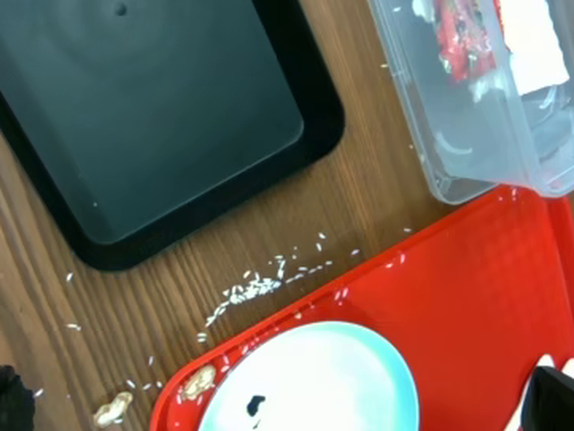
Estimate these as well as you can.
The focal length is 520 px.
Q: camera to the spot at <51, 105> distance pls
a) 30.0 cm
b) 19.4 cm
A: a)
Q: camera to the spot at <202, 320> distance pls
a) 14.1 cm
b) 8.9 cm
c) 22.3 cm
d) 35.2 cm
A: d)
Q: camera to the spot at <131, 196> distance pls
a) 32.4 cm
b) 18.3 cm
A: a)
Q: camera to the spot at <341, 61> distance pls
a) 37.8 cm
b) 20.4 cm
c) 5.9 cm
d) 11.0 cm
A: a)
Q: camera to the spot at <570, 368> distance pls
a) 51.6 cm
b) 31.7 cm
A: a)
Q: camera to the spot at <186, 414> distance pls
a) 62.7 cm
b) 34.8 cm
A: b)
